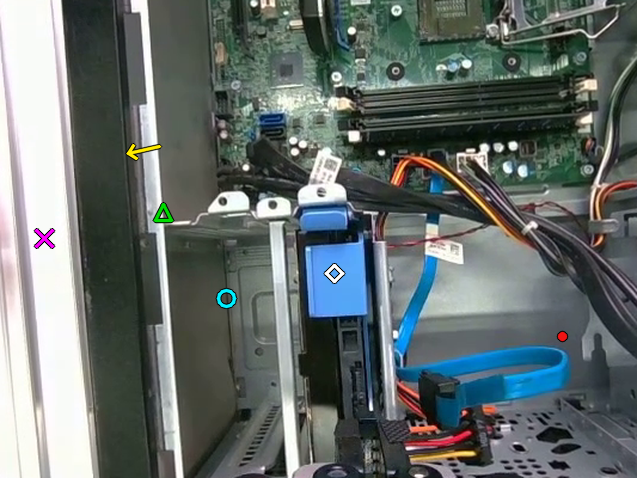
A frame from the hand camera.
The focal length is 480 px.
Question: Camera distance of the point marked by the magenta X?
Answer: about 0.351 m

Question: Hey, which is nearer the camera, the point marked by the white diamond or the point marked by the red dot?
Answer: the point marked by the white diamond

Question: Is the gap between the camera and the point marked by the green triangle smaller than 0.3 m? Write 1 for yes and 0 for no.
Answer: 1

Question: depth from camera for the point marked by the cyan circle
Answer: about 0.328 m

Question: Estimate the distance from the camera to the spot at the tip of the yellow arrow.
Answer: about 0.164 m

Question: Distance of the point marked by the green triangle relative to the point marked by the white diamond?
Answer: about 0.064 m

